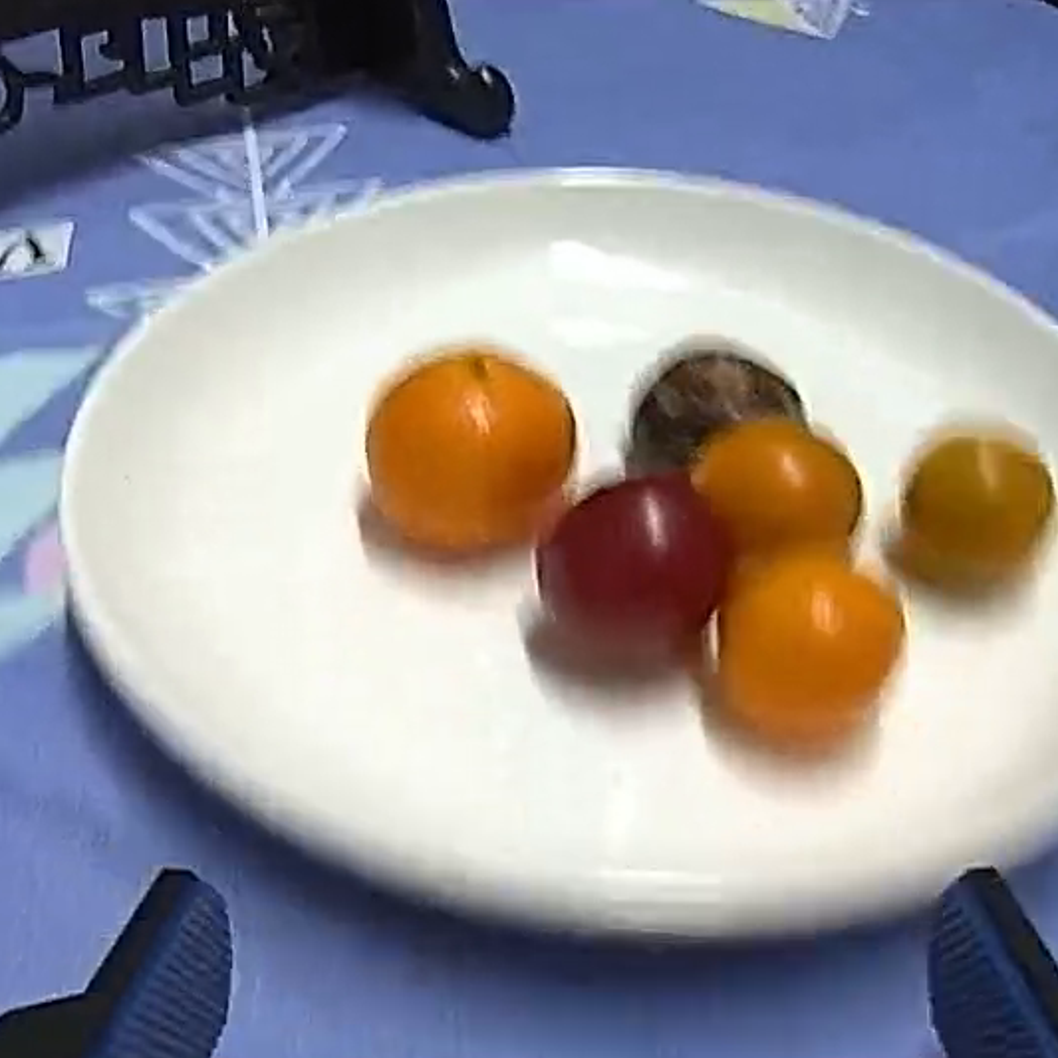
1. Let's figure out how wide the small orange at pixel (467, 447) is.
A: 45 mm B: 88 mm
A
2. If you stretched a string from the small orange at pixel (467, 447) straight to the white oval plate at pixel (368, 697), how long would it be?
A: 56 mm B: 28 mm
A
